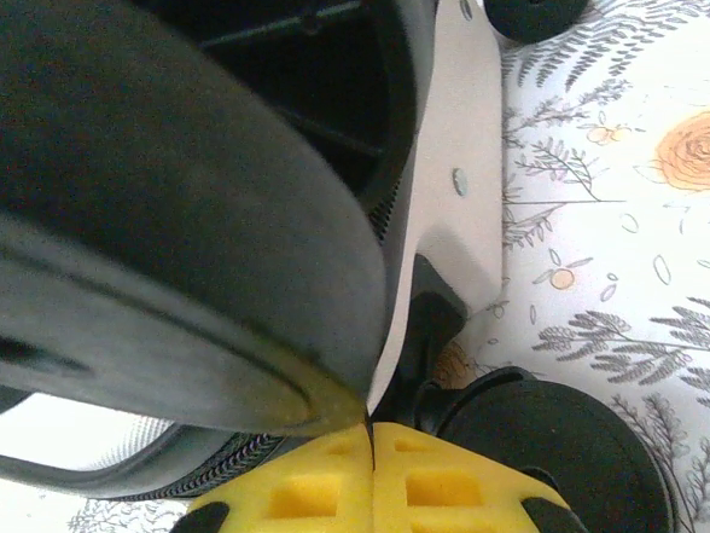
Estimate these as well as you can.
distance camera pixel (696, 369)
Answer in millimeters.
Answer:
Seen from the camera, pixel (696, 369) lies at a depth of 144mm.
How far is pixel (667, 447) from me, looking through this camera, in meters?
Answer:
The camera is separated from pixel (667, 447) by 0.138m.
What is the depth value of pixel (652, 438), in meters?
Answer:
The z-distance from the camera to pixel (652, 438) is 0.141m.
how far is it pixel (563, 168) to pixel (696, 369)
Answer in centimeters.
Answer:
The Euclidean distance from pixel (563, 168) to pixel (696, 369) measures 10.6cm.
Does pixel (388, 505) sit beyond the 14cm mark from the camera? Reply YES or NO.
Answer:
NO
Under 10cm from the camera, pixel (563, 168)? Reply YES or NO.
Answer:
NO
